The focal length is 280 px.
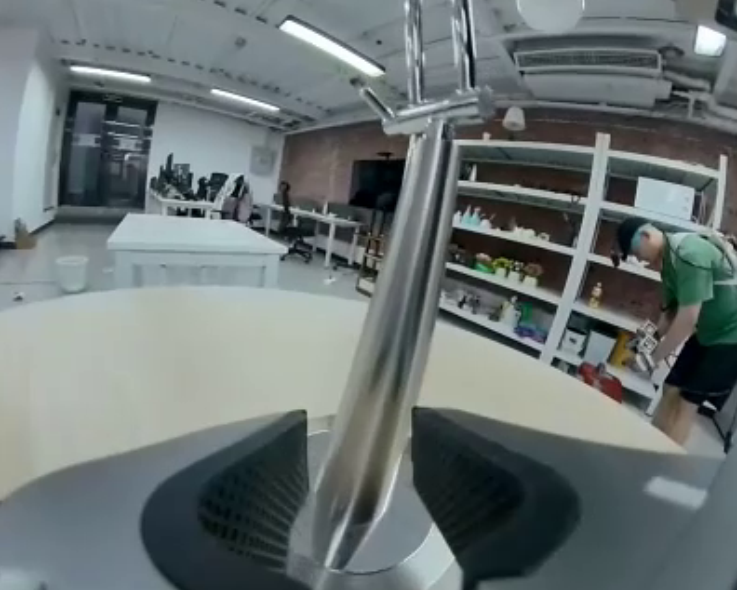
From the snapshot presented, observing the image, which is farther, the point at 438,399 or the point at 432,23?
the point at 432,23

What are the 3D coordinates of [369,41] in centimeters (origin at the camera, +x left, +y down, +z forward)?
(-2.8, -279.4, 242.2)

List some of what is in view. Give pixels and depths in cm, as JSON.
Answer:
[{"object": "chrome post", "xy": [378, 384], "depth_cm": 11.3}]

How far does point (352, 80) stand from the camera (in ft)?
9.262

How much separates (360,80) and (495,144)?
180.2 centimetres

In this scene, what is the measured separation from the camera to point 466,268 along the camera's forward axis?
2.746 meters

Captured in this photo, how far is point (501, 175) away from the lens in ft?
9.296

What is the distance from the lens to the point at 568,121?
2276 mm

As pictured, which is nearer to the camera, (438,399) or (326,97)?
(438,399)

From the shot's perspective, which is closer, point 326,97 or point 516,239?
point 516,239

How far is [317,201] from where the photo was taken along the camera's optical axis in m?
5.209

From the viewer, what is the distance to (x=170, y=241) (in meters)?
0.780

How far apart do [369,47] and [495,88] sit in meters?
1.617

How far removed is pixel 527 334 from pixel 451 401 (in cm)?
249.3

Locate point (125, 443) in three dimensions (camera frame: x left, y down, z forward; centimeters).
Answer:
(19.0, 12.2, 16.6)

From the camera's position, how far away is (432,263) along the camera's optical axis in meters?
0.103

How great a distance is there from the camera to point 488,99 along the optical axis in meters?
0.089

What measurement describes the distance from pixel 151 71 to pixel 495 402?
5367mm
